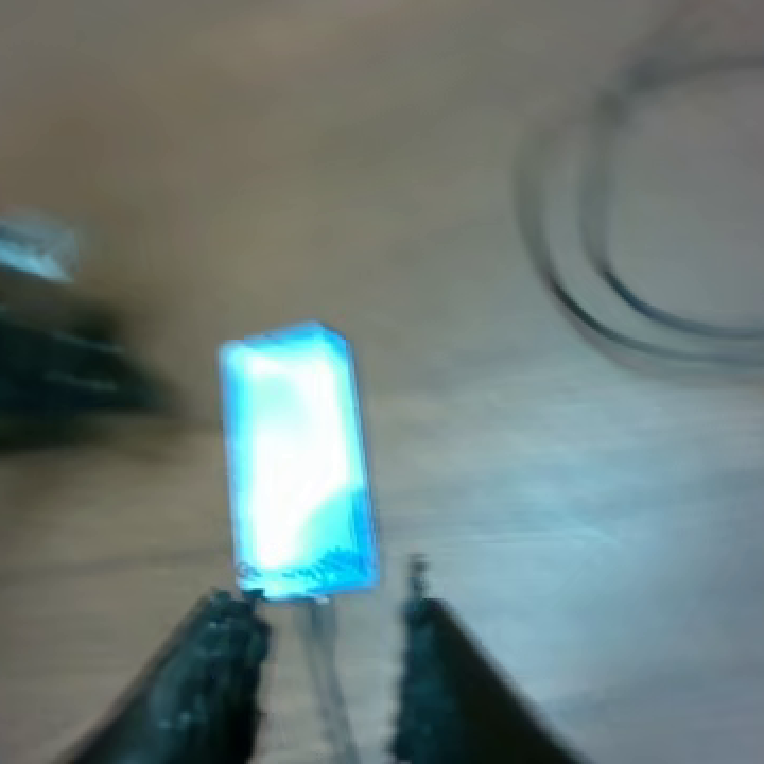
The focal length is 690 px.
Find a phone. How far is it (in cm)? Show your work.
Pixel: (306, 550)
Edge pixels: (283, 330), (310, 598)
Size in pixels = sqrt((310 - 283)**2 + (598 - 330)**2) = 269 px
Actual size ~ 17.1 cm
Depth = focal length * actual size / size in pixels = 690 * 17.1 / 269 = 43.9 cm
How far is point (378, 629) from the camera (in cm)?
37.9
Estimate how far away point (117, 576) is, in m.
0.441
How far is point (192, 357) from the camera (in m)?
0.477
